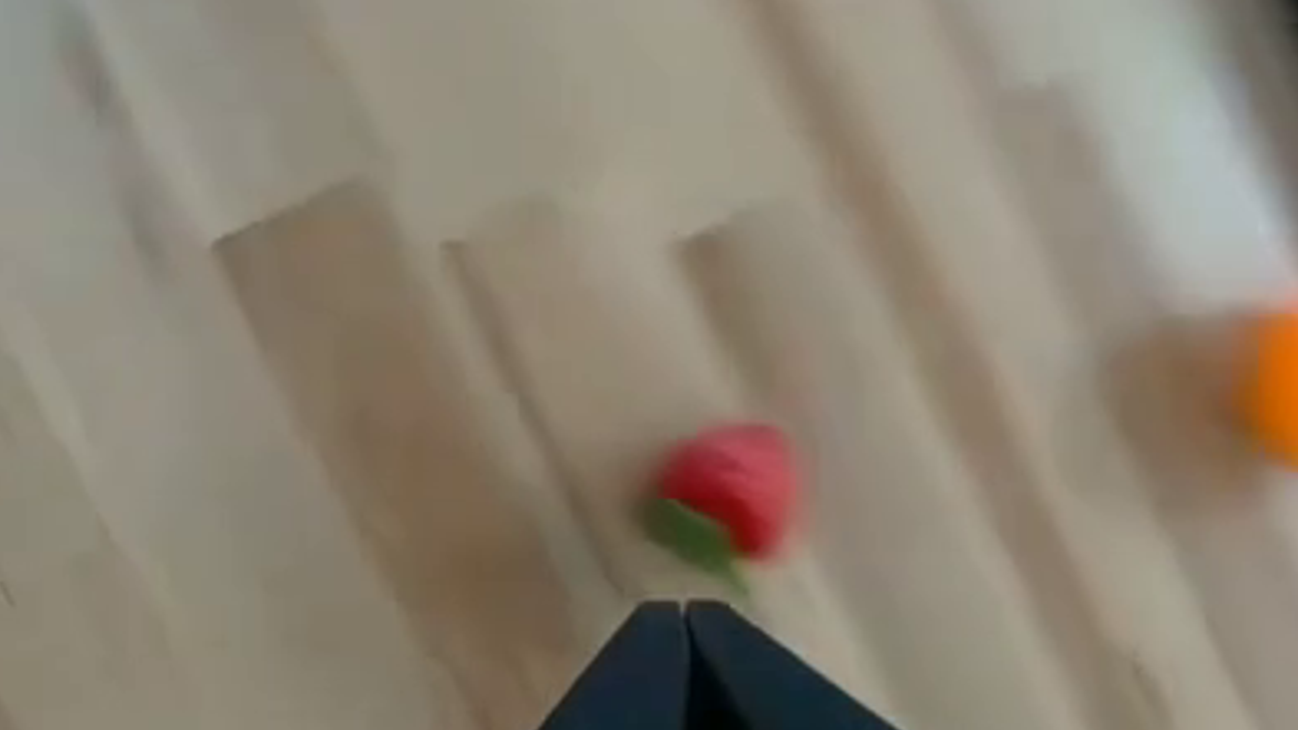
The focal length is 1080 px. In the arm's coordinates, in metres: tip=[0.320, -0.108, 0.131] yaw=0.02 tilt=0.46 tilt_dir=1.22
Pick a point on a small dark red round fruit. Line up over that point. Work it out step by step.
Small dark red round fruit: at (728, 474)
Spot straight below the gripper: (529, 588)
Error right in the image ≈ 0.043 m
Error up in the image ≈ 0.025 m
Image right, in the arm's axes = (cos(yaw), sin(yaw)) = (cos(0.02), sin(0.02)) = (1.000, 0.020)
Image up, in the arm's axes = (-sin(yaw), cos(yaw)) = (-0.020, 1.000)
Move = error right * image right + error up * image up = 0.043 * (1.000, 0.020) + 0.025 * (-0.020, 1.000) = (0.042, 0.026) m
Target = tip + move = (0.320, -0.108) + (0.042, 0.026) = (0.362, -0.082) m
Distance to move = sqrt(0.042^2 + 0.026^2) = 0.049 m
Lined up to begin with (within 0.02 m)? 0.049 >= 0.02, so no
